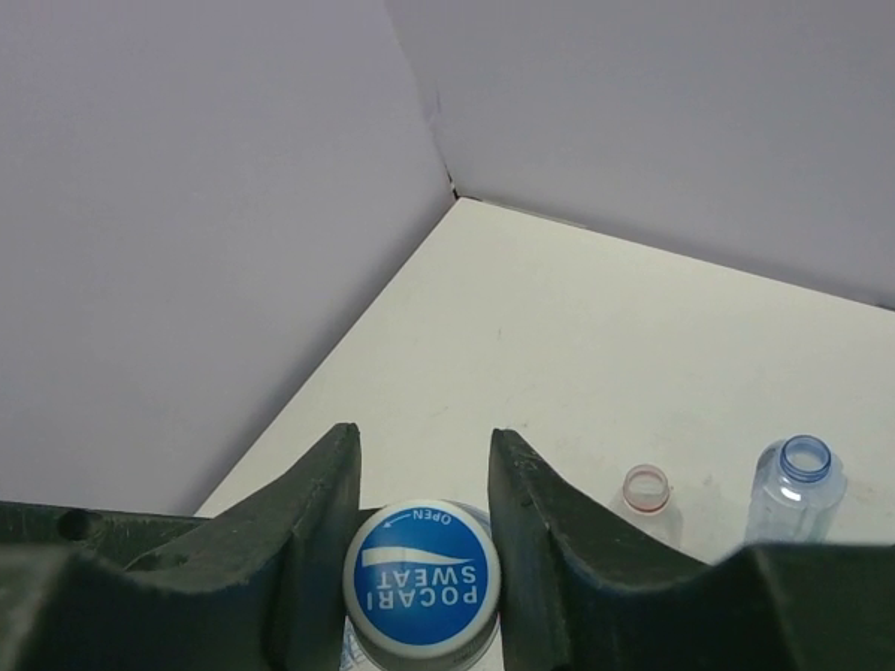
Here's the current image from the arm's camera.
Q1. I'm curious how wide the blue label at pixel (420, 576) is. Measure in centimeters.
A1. 2.4 cm

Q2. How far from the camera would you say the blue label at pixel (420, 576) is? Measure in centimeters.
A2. 11.7 cm

